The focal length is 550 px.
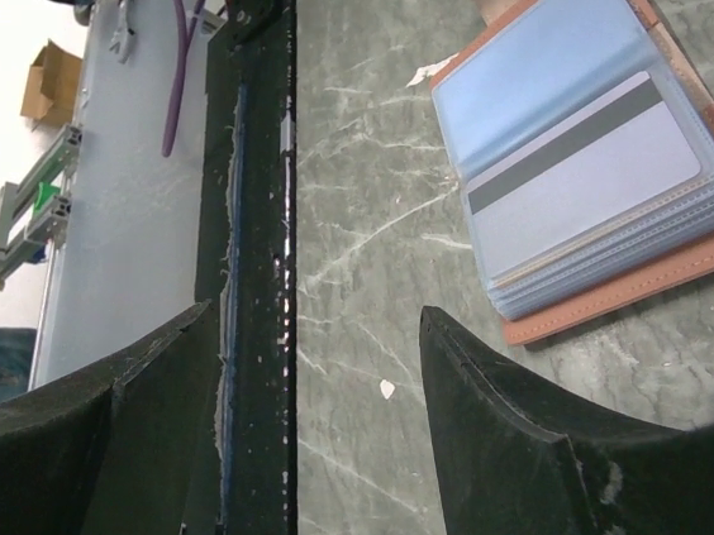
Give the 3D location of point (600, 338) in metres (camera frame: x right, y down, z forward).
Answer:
(0.093, 0.027, 0.215)

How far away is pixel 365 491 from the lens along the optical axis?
0.281 metres

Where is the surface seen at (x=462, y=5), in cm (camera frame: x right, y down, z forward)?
(5.9, -14.7, 30.5)

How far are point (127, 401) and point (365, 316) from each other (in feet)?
0.735

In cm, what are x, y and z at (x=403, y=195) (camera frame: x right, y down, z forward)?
(2.5, -4.0, 30.6)

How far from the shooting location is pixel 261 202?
0.409 meters

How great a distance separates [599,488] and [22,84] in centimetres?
312.4

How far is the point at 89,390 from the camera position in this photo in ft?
0.282

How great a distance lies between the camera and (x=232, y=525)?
0.349 m

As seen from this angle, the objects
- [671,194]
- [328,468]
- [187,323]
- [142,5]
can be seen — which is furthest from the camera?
[142,5]

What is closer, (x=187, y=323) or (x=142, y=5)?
(x=187, y=323)

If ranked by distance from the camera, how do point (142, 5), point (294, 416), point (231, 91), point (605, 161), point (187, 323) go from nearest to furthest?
point (187, 323) → point (605, 161) → point (294, 416) → point (231, 91) → point (142, 5)

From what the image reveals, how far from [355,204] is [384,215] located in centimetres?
2.7

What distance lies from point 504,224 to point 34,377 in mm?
711

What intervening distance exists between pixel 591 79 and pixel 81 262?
25.17 inches

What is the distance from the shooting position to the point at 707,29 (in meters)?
0.210

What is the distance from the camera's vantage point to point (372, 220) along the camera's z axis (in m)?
0.320

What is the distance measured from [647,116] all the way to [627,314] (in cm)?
7.3

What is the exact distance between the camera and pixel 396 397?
0.917ft

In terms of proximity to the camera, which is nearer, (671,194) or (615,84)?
(671,194)

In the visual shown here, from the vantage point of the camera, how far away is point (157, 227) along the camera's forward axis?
0.530 meters

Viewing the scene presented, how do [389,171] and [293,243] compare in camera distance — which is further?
[293,243]

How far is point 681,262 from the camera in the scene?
0.192 metres
